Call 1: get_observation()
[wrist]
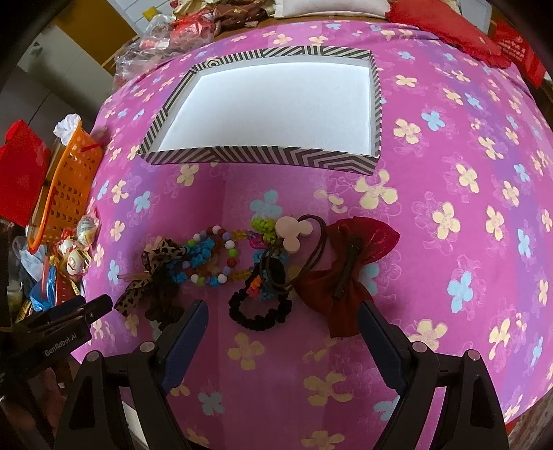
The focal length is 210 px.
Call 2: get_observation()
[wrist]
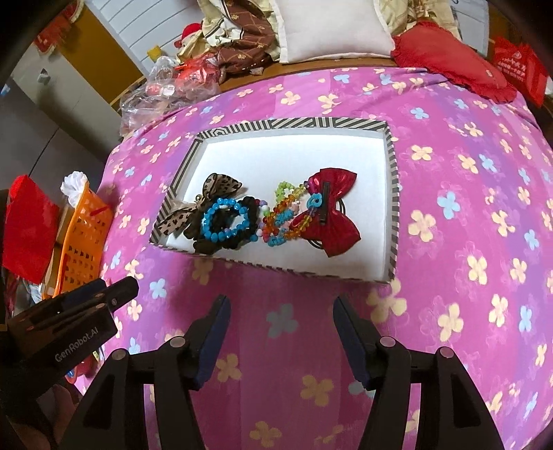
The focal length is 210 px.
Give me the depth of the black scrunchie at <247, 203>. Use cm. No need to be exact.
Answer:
27 cm
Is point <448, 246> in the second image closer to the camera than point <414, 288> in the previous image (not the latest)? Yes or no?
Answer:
no
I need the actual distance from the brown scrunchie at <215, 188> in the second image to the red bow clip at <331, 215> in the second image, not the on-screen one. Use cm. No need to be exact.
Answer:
16 cm
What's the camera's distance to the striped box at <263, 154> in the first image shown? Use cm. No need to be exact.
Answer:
21 cm
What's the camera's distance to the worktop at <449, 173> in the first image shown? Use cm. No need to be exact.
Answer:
18 cm
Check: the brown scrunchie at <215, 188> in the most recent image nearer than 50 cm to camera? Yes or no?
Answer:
yes
